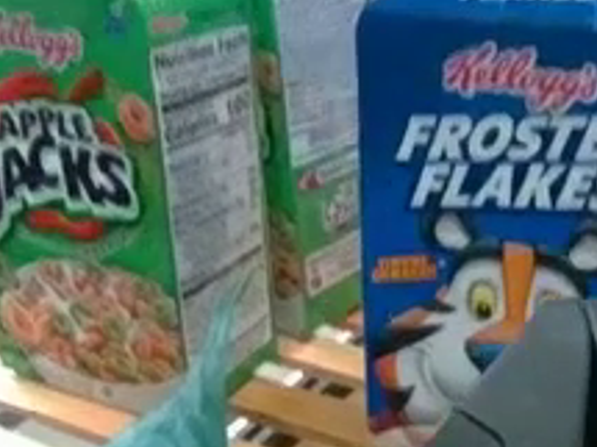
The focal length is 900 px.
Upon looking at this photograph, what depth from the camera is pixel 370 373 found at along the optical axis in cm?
21.1

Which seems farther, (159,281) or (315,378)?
(315,378)

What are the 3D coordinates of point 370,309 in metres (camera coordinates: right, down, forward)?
(0.017, 0.019, 0.205)

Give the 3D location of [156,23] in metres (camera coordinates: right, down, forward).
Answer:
(-0.032, -0.048, 0.226)

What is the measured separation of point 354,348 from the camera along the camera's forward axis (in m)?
0.291

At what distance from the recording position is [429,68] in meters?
0.184

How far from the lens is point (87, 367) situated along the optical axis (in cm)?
27.9

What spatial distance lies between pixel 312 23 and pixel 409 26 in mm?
86

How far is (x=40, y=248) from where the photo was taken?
27.1 centimetres

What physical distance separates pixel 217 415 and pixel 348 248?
12.5 centimetres

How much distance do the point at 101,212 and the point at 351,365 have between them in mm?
86

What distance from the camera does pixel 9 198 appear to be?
27.1cm

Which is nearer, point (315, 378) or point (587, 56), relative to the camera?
point (587, 56)

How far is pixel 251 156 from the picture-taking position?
263mm

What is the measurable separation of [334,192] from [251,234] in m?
0.034

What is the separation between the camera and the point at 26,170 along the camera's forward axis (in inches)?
10.35

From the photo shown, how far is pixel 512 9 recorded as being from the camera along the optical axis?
172mm

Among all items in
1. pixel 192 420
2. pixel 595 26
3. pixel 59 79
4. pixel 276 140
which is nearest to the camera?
pixel 595 26

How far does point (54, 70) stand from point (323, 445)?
0.391 ft

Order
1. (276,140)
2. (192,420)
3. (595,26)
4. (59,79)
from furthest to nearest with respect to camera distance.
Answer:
(276,140)
(59,79)
(192,420)
(595,26)

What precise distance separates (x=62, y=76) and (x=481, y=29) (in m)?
0.115

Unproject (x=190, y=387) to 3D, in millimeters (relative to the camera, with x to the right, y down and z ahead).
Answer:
(-20, 32, 189)

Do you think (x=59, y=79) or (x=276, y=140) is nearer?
(x=59, y=79)
